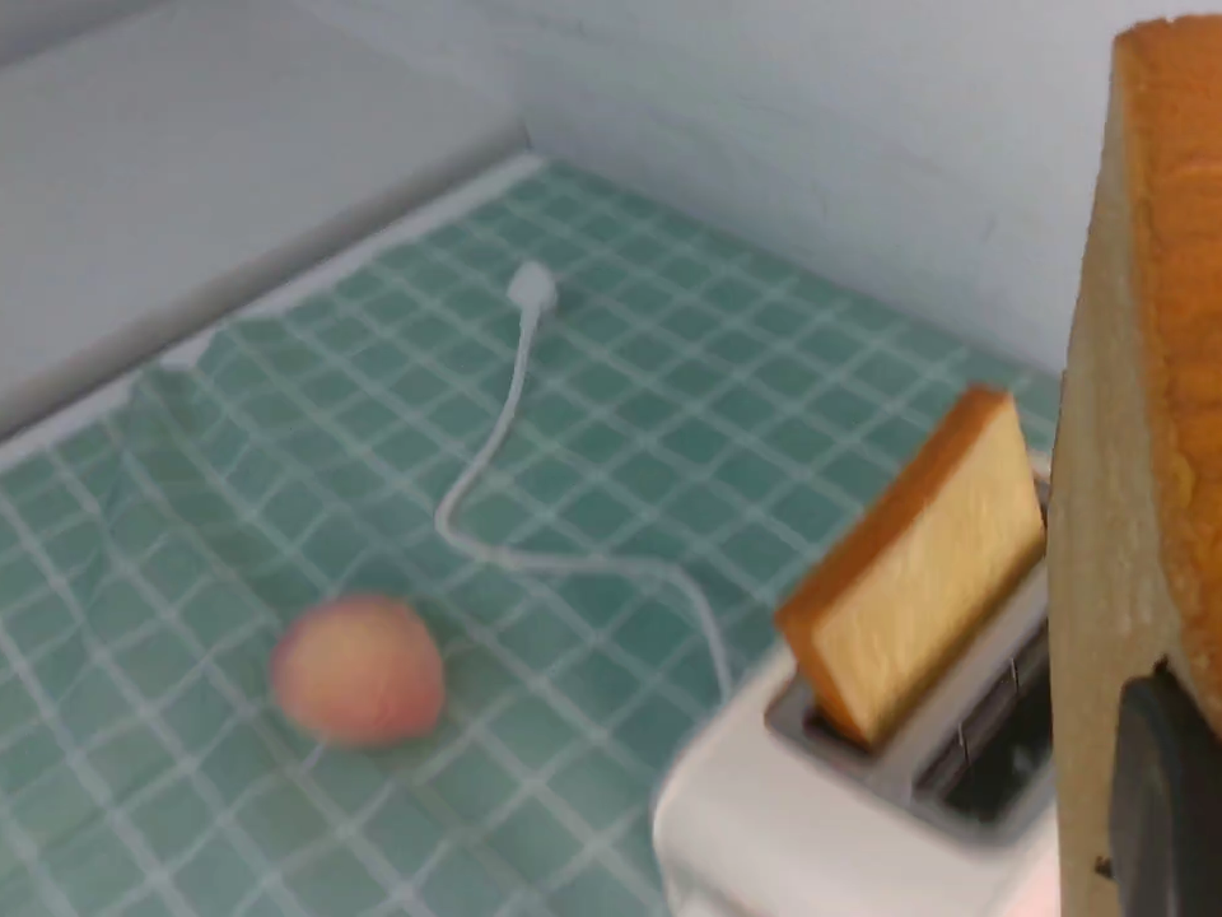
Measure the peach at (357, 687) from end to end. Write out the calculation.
True size ≈ 7.2 cm
Edges: (349, 596), (363, 747)
Size in the image = √((363 − 349)² + (747 − 596)²) = 152 px
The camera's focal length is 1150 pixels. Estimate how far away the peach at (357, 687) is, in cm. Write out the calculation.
Depth = focal length × true size ÷ size in the image = 1150 × 7.2 ÷ 152 = 54.5 cm
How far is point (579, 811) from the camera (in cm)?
54.1
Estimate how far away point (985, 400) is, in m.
0.374
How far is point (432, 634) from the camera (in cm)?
62.9
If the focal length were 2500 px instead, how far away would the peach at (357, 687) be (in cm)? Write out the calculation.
Depth = focal length × true size ÷ size in the image = 2500 × 7.2 ÷ 152 = 118.4 cm
